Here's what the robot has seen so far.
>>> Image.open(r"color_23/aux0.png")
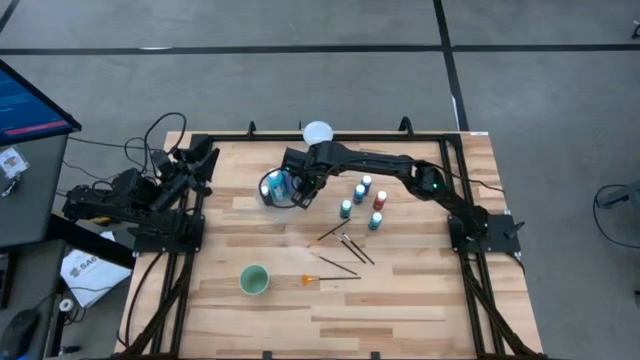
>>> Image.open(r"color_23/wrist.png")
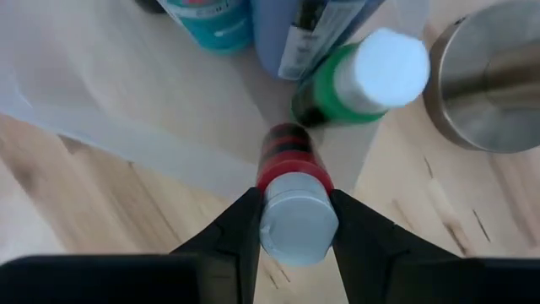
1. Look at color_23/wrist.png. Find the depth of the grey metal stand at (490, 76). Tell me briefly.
Roughly 16.6cm from the viewpoint.
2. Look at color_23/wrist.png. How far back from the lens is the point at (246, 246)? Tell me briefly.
It's about 7.1cm away.
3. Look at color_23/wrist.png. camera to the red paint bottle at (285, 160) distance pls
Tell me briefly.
Roughly 10.4cm.
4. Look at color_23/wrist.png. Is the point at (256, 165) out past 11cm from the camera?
Yes.
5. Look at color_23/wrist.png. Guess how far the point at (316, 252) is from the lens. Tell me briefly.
The camera is 9.0cm from the point at (316, 252).
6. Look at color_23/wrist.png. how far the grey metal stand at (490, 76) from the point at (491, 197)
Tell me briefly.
Roughly 9.0cm in a straight line.
